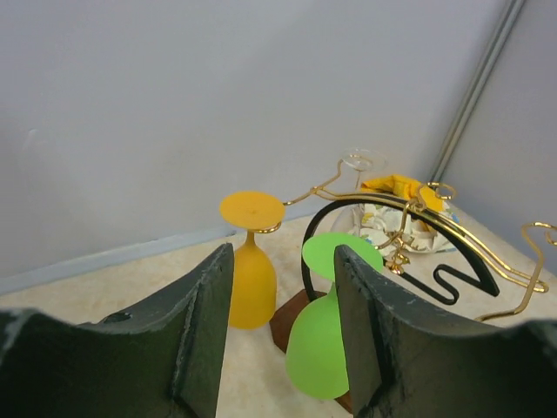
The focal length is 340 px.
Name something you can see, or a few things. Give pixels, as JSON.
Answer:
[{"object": "clear wine glass", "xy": [359, 160]}]

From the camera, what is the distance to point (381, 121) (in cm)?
79.0

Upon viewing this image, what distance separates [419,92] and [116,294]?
2.521 ft

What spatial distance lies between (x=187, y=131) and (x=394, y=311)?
0.553 m

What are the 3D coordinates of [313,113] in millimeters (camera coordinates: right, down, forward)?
(62, -193, 683)

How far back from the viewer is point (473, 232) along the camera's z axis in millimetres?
834

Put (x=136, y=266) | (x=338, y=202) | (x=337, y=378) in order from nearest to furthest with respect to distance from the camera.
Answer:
(x=337, y=378)
(x=338, y=202)
(x=136, y=266)

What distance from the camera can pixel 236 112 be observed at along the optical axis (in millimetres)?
599

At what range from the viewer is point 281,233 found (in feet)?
2.439

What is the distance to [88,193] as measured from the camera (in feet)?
1.813

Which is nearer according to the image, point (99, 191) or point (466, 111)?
point (99, 191)

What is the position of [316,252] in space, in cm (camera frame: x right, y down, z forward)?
(3.1, 3.9, 31.5)

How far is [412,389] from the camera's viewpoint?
0.063 meters

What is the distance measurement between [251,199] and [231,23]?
0.291 metres

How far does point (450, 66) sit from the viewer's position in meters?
0.795

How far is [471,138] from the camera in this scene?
90.9cm

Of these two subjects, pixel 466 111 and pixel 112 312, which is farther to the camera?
pixel 466 111

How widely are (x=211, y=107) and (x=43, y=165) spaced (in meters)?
0.268
